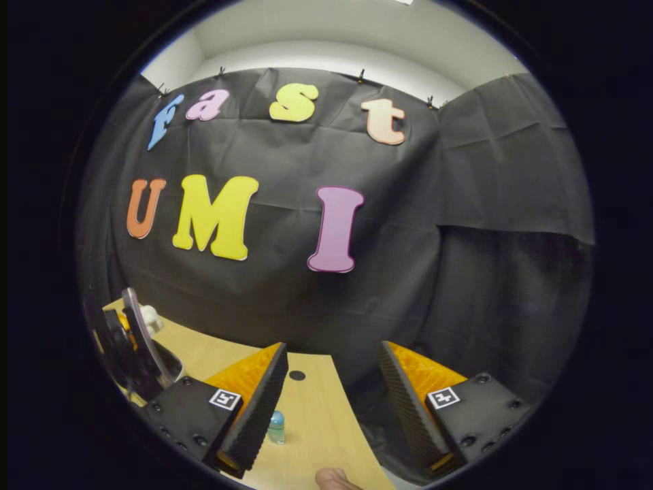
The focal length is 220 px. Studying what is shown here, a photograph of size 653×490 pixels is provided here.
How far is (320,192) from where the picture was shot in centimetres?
74.1

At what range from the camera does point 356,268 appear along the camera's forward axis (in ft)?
2.566

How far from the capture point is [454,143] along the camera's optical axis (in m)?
0.777

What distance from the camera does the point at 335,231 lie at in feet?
2.463

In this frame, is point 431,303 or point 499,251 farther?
point 431,303

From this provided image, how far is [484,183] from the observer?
25.78 inches

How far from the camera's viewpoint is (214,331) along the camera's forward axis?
75.4cm

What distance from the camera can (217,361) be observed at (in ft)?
1.982

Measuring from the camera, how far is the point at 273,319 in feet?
2.471

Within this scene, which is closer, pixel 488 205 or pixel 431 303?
pixel 488 205

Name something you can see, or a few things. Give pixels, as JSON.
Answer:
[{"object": "bottle", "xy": [277, 427]}, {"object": "raised lid", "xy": [137, 334]}]

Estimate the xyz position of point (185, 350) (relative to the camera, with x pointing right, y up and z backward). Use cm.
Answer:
(-52.3, -41.7, -60.5)

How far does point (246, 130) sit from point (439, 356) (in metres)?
1.296

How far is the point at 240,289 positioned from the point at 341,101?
0.949 m

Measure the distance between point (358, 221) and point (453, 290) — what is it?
0.491 metres

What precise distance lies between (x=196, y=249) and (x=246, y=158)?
0.414m

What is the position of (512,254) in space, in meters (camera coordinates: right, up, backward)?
(0.630, -0.017, -0.565)
